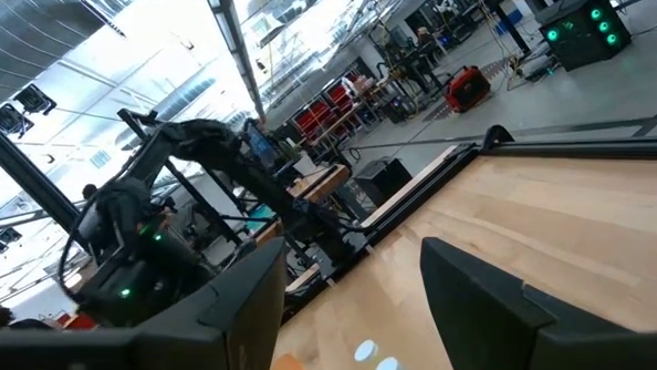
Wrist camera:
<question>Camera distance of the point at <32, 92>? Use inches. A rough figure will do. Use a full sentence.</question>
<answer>The z-distance from the camera to the point at <32, 92> is 121 inches.</answer>
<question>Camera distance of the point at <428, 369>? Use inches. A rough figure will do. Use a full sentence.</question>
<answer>The z-distance from the camera to the point at <428, 369> is 15 inches.</answer>
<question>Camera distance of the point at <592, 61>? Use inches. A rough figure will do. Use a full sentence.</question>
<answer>The z-distance from the camera to the point at <592, 61> is 121 inches.</answer>
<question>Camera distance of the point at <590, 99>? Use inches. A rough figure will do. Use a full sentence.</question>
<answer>The z-distance from the camera to the point at <590, 99> is 101 inches.</answer>
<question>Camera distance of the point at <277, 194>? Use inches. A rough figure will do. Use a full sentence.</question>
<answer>The z-distance from the camera to the point at <277, 194> is 28 inches.</answer>
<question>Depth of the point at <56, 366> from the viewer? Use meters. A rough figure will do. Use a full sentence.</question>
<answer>The camera is separated from the point at <56, 366> by 0.03 meters.</answer>
